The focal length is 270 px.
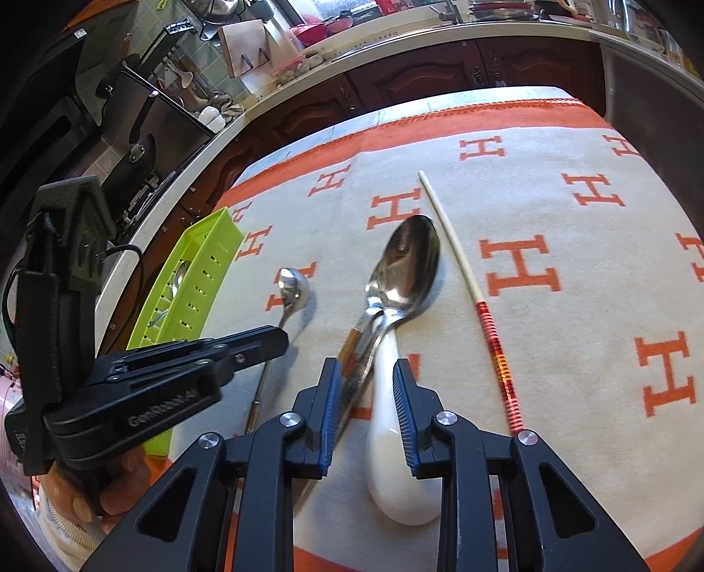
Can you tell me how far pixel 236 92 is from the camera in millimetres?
716

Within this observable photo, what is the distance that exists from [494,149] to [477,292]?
6.76 inches

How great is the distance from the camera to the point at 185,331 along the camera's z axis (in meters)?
0.235

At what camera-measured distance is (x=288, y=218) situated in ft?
0.948

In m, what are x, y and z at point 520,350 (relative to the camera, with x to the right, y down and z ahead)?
(0.082, 0.026, 0.123)

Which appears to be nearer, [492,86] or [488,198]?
[488,198]

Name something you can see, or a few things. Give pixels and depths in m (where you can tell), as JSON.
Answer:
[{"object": "white ceramic spoon", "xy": [396, 440]}, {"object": "single chopstick", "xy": [466, 273], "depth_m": 0.156}]

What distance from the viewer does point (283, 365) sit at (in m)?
0.183

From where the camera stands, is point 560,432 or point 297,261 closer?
point 560,432

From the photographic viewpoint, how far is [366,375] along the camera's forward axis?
150 millimetres

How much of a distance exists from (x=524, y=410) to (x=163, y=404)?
156 millimetres

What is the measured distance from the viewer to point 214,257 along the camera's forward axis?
0.900 feet

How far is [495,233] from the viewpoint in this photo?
16.6 cm

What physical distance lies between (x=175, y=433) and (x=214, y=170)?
0.663 metres

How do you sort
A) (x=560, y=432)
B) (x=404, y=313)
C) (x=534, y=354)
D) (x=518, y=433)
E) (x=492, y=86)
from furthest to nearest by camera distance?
(x=492, y=86), (x=404, y=313), (x=534, y=354), (x=560, y=432), (x=518, y=433)

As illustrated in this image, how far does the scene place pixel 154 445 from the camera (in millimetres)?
176

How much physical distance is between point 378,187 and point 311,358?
173 millimetres

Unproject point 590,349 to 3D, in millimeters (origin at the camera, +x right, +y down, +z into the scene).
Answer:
(119, 25, 104)
